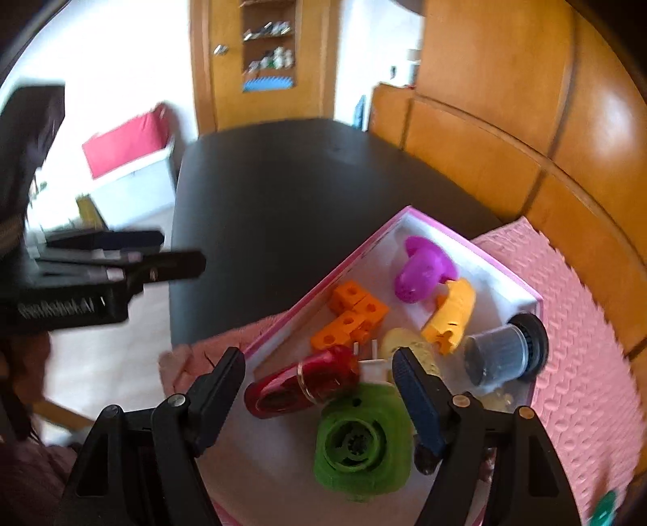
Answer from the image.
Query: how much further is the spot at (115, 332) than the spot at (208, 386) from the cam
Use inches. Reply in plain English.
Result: From the camera, the spot at (115, 332) is more distant than the spot at (208, 386) by 26.3 in.
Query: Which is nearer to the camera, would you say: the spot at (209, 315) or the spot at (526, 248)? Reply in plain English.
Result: The nearer to the camera, of the spot at (209, 315) and the spot at (526, 248), is the spot at (209, 315).
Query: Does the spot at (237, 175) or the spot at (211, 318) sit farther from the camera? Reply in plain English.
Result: Of the spot at (237, 175) and the spot at (211, 318), the more remote from the camera is the spot at (237, 175).
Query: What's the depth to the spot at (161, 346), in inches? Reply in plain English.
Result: The spot at (161, 346) sits 29.0 in from the camera.
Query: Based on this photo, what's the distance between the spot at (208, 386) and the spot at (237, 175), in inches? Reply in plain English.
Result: A straight line from the spot at (208, 386) to the spot at (237, 175) would be 17.1 in long.
